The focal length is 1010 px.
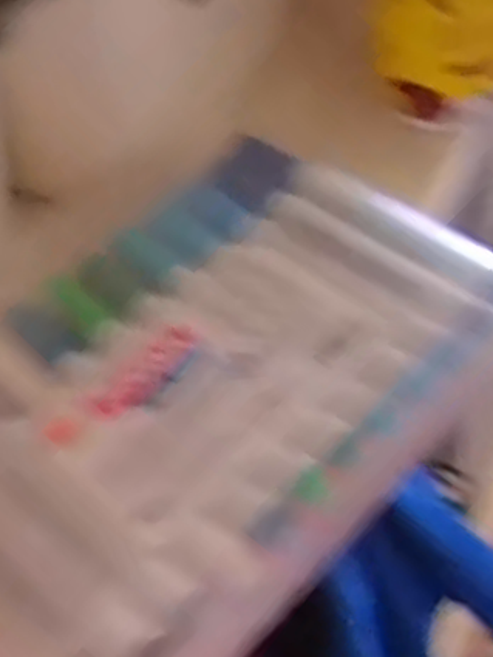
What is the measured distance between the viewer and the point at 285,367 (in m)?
0.285

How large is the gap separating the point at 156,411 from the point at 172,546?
0.039 meters

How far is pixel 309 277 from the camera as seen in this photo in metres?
0.305

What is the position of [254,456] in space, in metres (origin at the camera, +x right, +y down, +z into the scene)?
(0.002, 0.034, 0.270)

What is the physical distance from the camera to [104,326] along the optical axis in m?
0.303

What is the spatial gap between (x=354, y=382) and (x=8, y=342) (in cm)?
10.5

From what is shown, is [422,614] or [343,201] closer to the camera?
[343,201]

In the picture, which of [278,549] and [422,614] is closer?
[278,549]

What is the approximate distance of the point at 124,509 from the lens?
0.261m

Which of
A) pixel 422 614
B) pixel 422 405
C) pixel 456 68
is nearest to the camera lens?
pixel 422 405

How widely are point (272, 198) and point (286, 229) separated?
0.017m

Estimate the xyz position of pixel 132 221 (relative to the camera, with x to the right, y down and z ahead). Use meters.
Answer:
(-0.039, -0.036, 0.341)

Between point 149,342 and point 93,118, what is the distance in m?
0.084

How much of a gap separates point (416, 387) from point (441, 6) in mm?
139

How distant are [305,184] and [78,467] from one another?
124 millimetres

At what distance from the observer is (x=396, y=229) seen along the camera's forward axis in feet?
1.041

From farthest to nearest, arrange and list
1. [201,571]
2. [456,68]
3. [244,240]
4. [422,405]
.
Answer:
[456,68] → [244,240] → [422,405] → [201,571]

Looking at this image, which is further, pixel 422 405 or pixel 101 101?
pixel 101 101

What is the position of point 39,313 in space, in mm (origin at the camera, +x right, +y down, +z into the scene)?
(-62, -5, 303)

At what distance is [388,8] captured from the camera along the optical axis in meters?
0.350

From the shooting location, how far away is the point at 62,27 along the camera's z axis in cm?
30.9

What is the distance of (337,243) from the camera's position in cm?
31.3

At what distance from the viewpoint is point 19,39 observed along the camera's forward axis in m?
0.310
